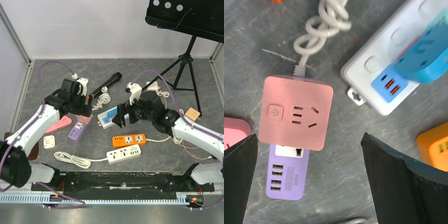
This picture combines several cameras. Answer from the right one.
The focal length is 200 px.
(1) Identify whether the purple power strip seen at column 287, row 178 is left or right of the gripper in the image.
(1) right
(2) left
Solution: 2
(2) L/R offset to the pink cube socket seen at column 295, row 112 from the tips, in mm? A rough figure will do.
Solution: Left 13 mm.
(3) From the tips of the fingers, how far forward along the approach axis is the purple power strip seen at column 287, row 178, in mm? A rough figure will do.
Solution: 18 mm.
